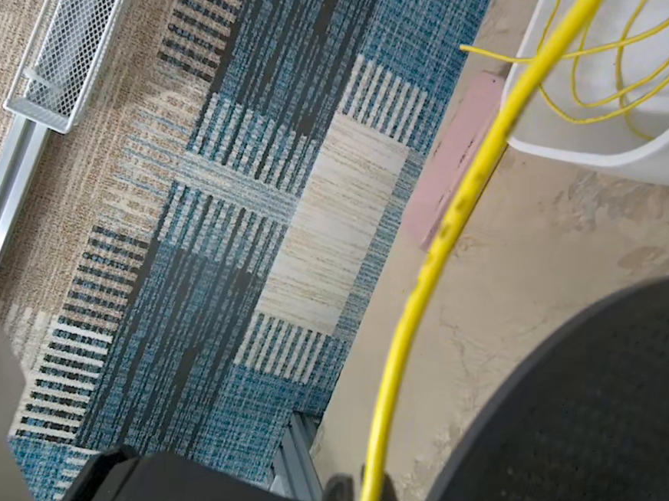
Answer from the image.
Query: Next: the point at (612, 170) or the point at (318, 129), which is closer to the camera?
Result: The point at (612, 170).
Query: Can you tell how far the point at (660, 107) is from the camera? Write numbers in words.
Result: Thirty-one centimetres.
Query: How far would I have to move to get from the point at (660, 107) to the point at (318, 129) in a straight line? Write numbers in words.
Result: Thirty-eight centimetres.
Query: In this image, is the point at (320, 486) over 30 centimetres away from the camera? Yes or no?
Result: Yes.
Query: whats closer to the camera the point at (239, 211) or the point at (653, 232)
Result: The point at (653, 232).
